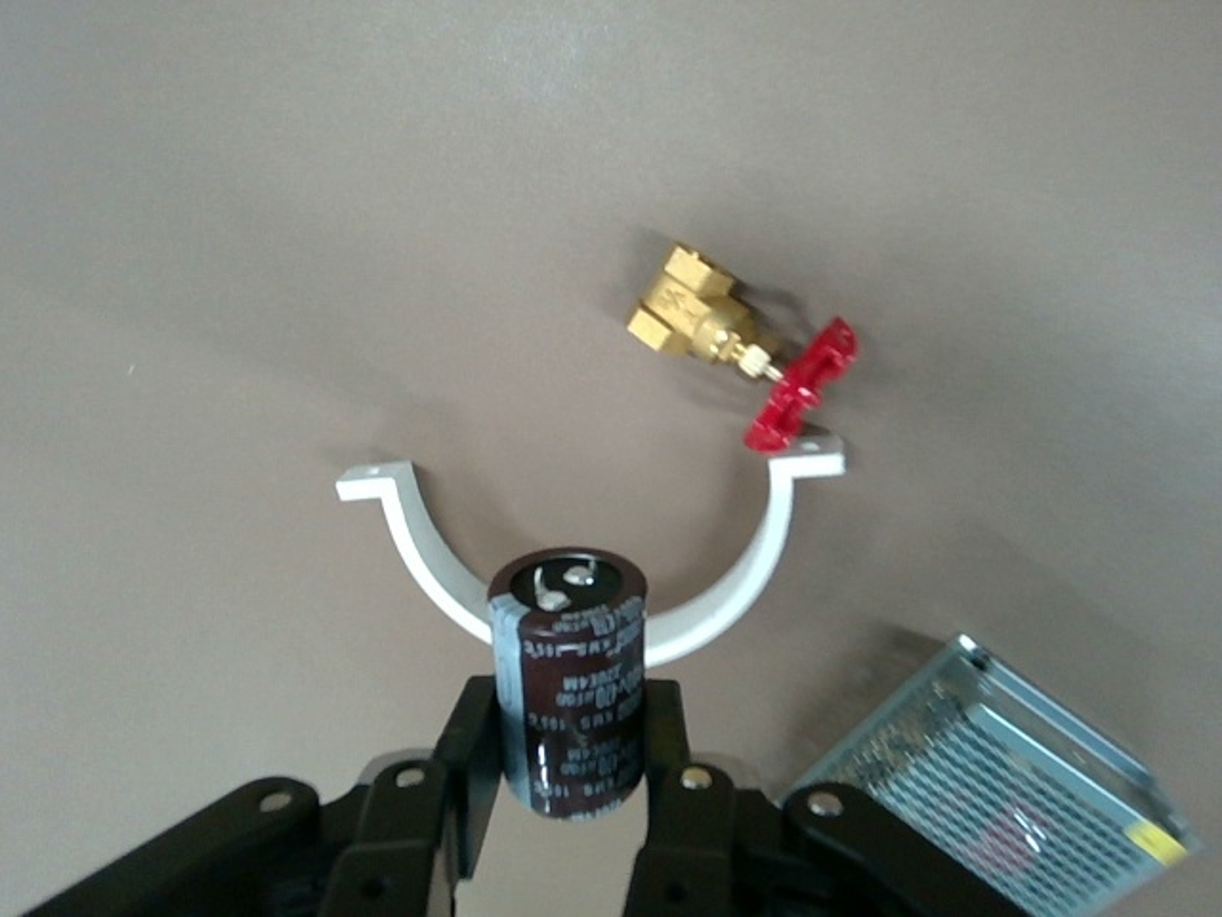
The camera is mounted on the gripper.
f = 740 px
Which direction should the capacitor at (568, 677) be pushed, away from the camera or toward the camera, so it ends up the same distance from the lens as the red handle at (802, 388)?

away from the camera

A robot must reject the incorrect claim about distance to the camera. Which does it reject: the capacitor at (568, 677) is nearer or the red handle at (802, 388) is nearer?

the red handle is nearer

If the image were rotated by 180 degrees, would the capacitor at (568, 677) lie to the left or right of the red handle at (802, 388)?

right

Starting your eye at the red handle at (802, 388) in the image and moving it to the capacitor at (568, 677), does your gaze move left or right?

left

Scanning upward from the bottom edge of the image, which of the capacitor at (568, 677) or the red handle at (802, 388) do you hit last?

the red handle

